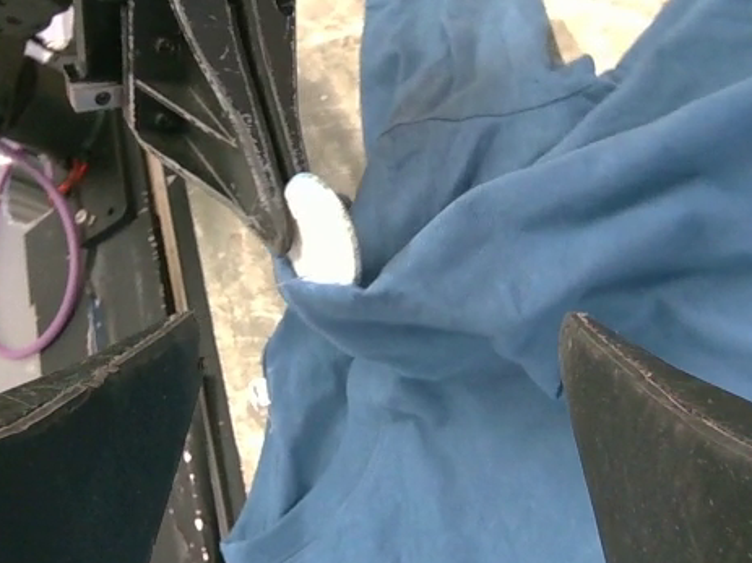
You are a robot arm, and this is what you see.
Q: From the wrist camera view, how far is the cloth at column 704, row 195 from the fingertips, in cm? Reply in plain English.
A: approx 17.8 centimeters
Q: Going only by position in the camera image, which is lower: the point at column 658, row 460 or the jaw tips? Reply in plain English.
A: The point at column 658, row 460 is lower in the camera image.
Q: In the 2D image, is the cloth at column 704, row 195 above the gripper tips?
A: yes
